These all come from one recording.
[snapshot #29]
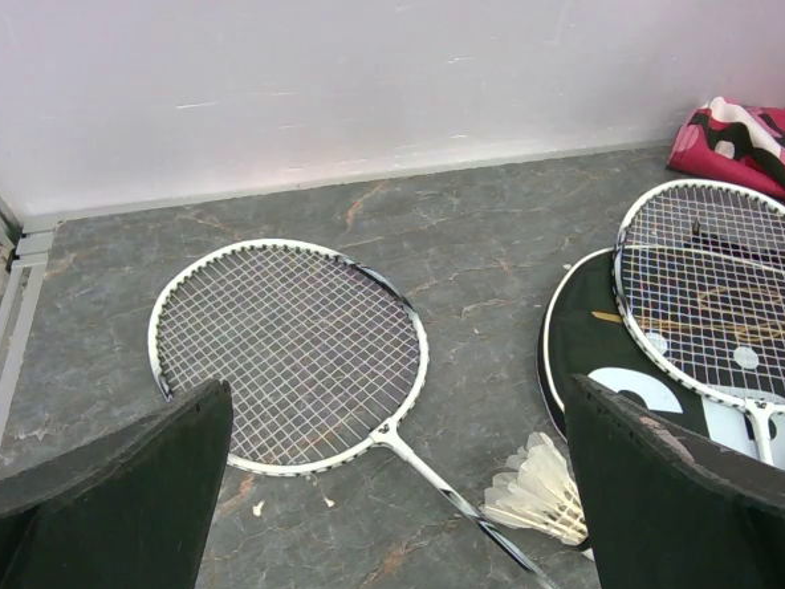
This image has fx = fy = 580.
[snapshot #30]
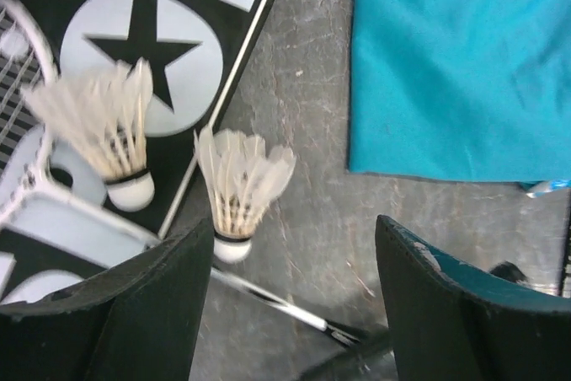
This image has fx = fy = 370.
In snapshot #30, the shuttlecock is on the left.
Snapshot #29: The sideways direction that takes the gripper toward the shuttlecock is right.
